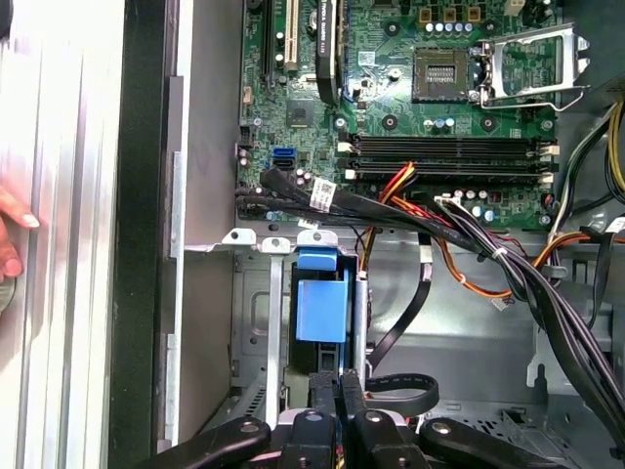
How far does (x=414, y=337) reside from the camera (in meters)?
0.31

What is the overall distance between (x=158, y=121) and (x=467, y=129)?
232 millimetres

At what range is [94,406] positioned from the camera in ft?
1.11

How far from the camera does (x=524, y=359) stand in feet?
1.01

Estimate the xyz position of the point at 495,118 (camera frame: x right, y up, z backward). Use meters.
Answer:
(0.141, 0.092, -0.294)

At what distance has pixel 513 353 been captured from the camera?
0.31m

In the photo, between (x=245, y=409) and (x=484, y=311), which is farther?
(x=484, y=311)

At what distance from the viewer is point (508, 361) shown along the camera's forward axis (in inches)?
12.13

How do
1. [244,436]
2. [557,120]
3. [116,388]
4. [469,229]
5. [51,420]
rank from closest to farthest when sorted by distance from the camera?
[244,436] → [116,388] → [469,229] → [557,120] → [51,420]

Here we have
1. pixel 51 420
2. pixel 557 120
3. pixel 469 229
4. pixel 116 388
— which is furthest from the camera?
pixel 51 420

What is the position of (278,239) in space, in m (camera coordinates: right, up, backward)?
(-0.014, -0.001, -0.166)

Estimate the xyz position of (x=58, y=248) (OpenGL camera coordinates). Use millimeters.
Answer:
(-226, -9, -344)

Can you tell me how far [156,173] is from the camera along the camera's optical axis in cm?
15.6

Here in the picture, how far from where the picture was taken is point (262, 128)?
1.015 feet

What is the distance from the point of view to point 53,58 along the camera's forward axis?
34.7cm

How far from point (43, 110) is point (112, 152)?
7.8 cm

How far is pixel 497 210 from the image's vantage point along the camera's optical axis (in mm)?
293

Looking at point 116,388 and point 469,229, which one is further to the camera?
point 469,229

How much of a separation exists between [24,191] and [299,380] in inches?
12.86

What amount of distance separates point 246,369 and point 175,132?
0.22 m

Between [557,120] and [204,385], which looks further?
[557,120]

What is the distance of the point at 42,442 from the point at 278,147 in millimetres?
335

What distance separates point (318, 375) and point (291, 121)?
8.37 inches
